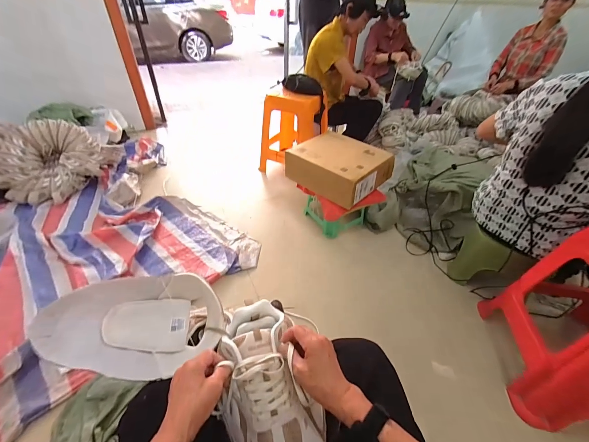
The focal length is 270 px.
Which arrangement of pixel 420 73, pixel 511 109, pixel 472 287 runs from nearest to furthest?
pixel 511 109, pixel 472 287, pixel 420 73

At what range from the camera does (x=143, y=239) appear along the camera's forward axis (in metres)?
1.228

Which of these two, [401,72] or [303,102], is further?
[401,72]

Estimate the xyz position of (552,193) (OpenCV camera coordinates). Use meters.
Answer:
(0.758, -0.082, 0.787)

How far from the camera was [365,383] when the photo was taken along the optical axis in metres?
0.436

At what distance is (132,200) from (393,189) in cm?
145.9

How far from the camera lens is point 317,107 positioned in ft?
5.185

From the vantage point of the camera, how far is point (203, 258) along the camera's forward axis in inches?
47.45

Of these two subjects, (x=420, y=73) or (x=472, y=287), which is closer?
(x=472, y=287)

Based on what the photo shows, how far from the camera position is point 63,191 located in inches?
59.68

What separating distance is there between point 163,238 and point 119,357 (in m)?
0.928

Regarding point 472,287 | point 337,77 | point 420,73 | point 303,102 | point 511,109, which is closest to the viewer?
point 511,109

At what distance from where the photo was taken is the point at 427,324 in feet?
3.131

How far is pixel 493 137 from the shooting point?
98.5 cm

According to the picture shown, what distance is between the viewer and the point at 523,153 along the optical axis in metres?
0.826

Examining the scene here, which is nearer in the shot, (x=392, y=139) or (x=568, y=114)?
(x=568, y=114)

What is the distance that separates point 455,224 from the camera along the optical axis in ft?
4.227

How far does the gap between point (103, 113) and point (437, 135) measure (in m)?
2.538

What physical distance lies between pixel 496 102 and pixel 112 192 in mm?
2614

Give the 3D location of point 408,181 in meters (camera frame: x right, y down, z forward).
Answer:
(0.626, -0.218, 1.469)

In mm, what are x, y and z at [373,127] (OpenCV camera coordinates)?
(557, -657, 1889)

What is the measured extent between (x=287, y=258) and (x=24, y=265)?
1.109m

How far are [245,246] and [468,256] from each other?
95.1 centimetres
